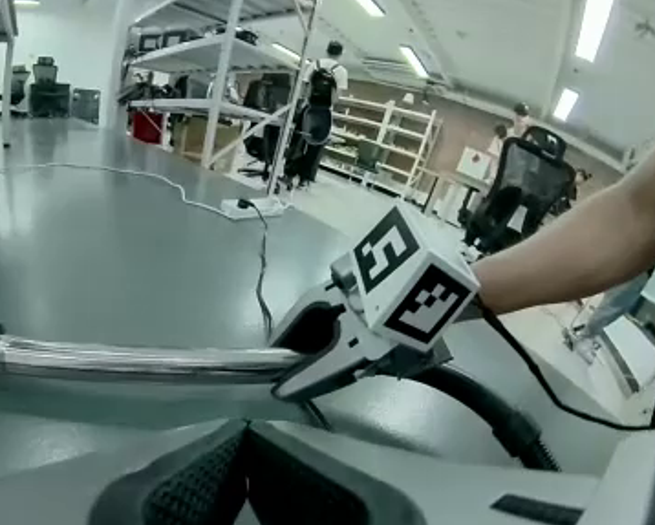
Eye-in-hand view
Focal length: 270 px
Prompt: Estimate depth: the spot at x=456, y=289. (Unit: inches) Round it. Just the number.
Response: 8

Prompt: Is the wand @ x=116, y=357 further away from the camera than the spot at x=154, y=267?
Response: no

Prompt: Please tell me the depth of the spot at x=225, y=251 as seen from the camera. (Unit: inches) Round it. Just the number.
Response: 22

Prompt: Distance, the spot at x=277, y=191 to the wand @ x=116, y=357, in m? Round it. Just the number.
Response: 2.77

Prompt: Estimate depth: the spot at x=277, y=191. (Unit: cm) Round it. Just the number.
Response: 282

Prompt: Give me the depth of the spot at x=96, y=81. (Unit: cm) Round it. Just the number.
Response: 393

